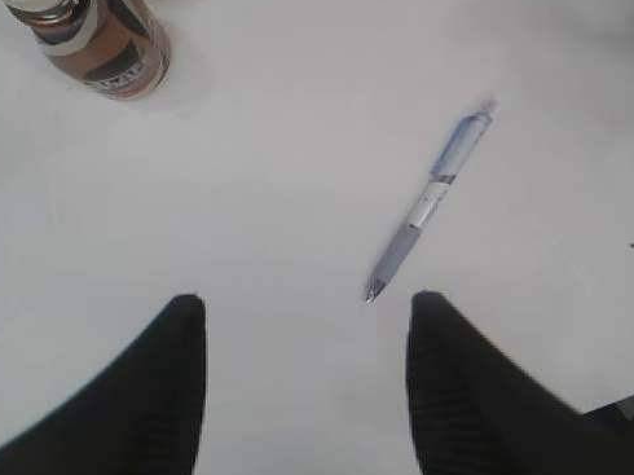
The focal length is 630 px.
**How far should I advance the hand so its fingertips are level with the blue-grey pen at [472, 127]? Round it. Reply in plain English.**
Along the gripper's pointing direction, the blue-grey pen at [472, 127] lies ahead of the fingertips by 28 centimeters.

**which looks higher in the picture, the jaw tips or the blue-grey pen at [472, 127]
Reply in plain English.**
In the picture, the blue-grey pen at [472, 127] appears higher than the jaw tips.

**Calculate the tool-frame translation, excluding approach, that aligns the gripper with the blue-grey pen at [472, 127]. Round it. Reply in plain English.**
To center the blue-grey pen at [472, 127] on the tool axis, the gripper moves 11 centimeters to the right and 4 centimeters down.

